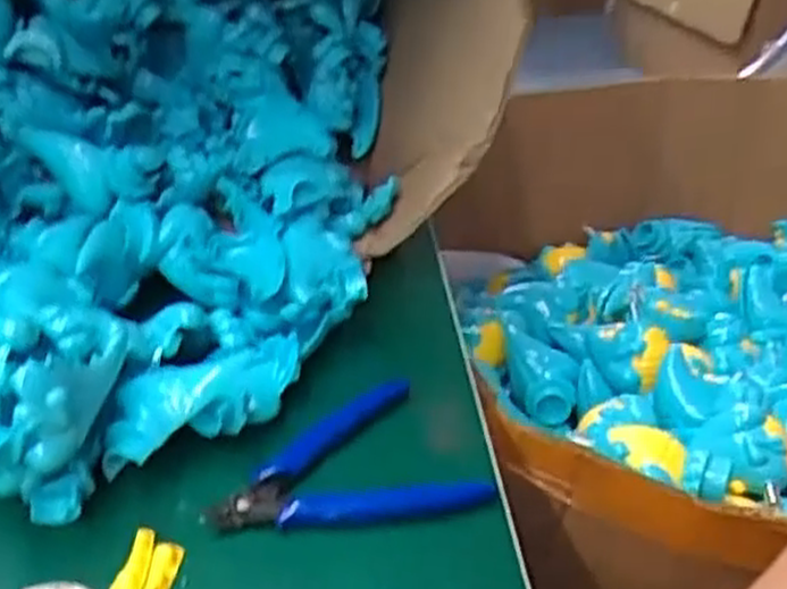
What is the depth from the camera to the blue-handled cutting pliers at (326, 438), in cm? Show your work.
Edges: (213, 523), (491, 482)
True size parallel to the image plane ≈ 12.3 cm
Size in pixels = sqrt((491 - 213)^2 + (523 - 482)^2) = 281 px
Focal length ≈ 900 px
Distance = focal length * true size / size in pixels = 900 * 12.3 / 281 = 39.4 cm
